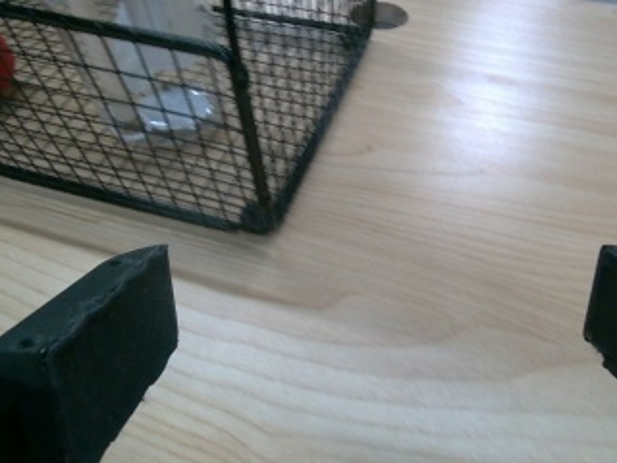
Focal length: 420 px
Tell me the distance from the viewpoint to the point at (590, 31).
31.5cm.
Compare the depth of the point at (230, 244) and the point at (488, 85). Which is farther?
The point at (488, 85).
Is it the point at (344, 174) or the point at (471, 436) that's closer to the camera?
The point at (471, 436).
